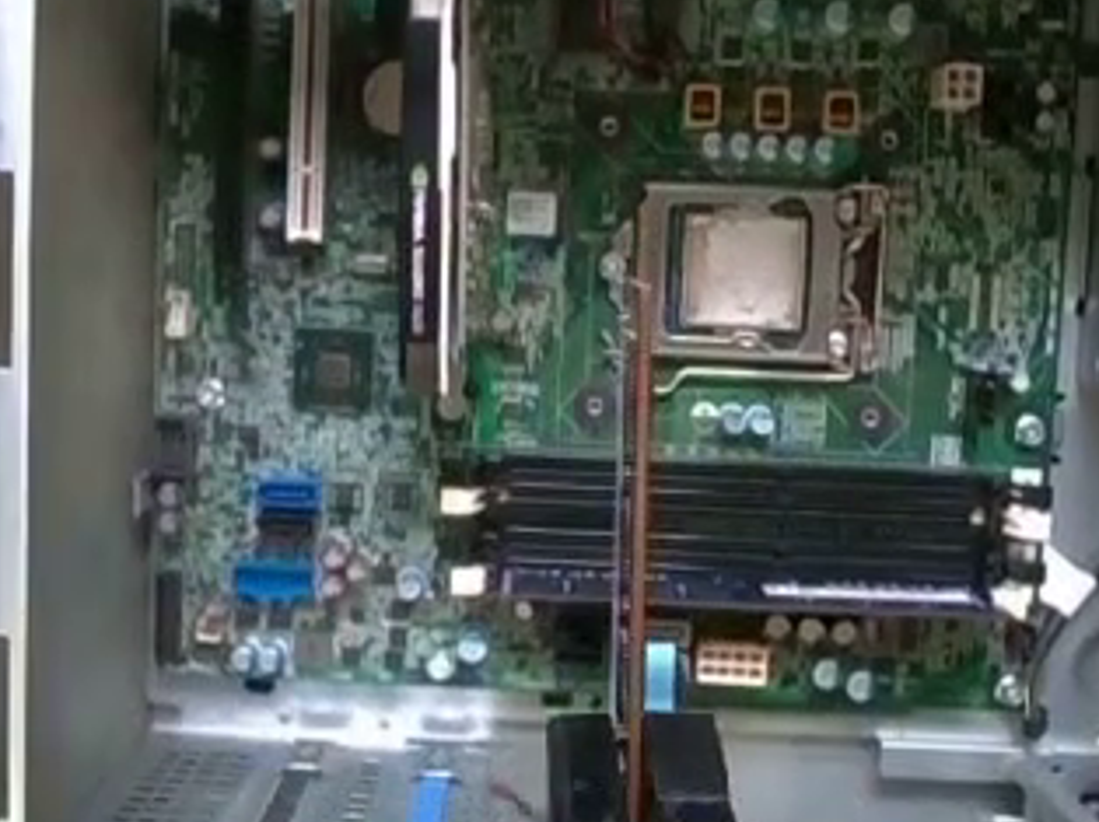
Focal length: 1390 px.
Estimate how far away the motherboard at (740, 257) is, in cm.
37.7
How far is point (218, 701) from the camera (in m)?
0.40
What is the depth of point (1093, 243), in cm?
37.8
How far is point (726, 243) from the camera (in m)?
0.37
